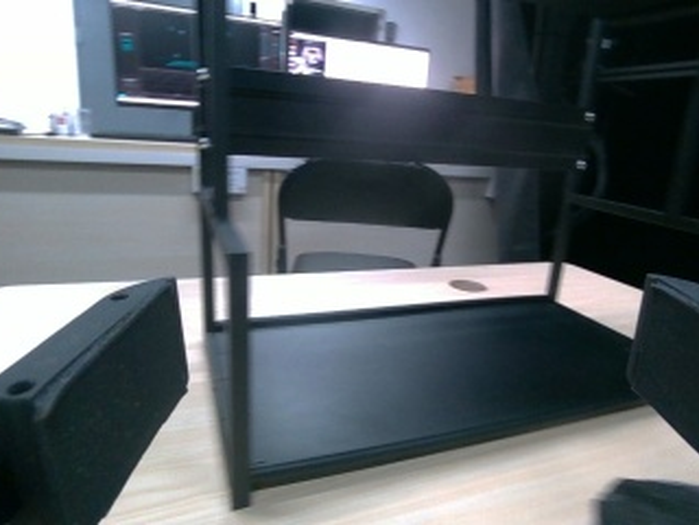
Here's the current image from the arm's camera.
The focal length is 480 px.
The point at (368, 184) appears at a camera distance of 119.5 cm.
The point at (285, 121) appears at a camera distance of 36.2 cm.
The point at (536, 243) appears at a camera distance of 177.2 cm.
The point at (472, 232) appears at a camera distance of 203.5 cm.
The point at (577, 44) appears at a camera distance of 150.2 cm.
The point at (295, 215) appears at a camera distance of 124.2 cm.
